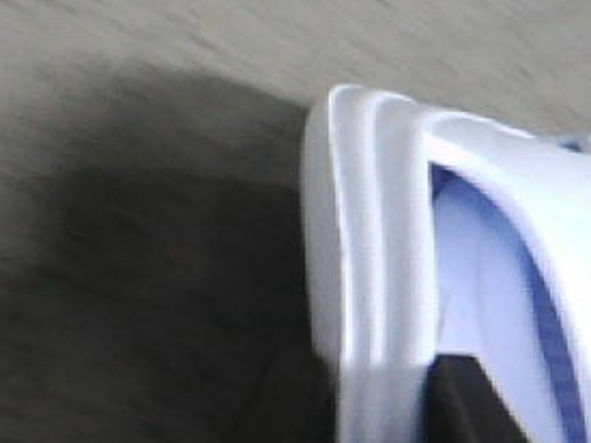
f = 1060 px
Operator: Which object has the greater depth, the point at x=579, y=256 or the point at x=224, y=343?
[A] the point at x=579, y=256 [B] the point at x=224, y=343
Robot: [B] the point at x=224, y=343
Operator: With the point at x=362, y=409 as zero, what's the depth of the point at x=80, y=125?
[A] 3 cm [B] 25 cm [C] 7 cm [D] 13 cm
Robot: [C] 7 cm
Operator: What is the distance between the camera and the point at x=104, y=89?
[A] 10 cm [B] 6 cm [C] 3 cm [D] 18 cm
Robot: [D] 18 cm
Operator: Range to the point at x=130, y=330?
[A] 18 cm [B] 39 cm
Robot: [A] 18 cm
